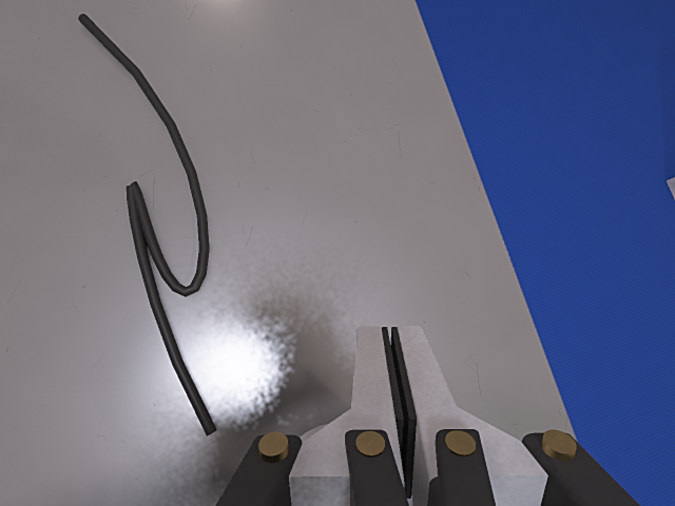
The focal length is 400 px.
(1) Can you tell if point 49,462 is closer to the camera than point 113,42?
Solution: Yep.
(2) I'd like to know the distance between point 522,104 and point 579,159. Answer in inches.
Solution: Around 11.0 inches.
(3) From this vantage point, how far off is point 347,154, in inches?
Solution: Around 9.9 inches.
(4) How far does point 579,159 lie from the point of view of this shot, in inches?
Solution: Around 55.9 inches.
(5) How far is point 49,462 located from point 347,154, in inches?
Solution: Around 8.9 inches.
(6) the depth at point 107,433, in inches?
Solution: Around 7.8 inches.
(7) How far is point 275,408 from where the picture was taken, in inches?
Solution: Around 8.4 inches.
